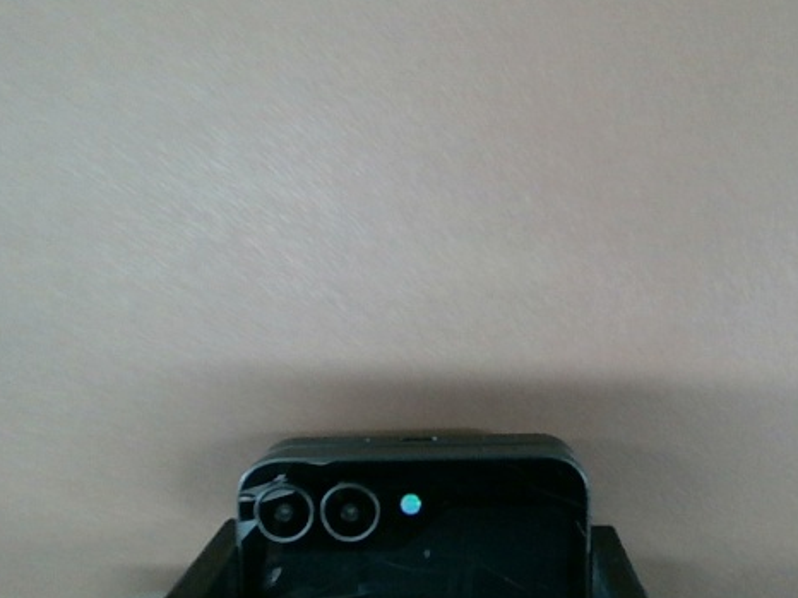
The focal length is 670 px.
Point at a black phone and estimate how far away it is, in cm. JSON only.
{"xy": [416, 564], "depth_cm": 13.2}
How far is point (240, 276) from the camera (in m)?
0.16
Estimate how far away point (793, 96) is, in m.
0.17
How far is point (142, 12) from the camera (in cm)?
15.7
